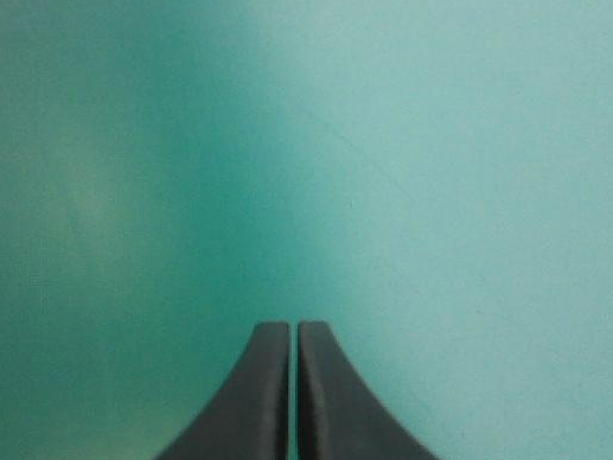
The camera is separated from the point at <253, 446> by 7.4 cm.
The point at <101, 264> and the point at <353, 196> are 19.1 cm apart.
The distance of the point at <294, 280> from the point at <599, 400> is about 20.0 cm.
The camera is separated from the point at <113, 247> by 43.1 cm.
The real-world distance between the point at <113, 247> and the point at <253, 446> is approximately 38.2 cm.
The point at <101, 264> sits 42.8 cm from the camera.
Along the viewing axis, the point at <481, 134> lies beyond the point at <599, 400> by 5.7 cm.
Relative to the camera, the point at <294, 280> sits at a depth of 40.7 cm.
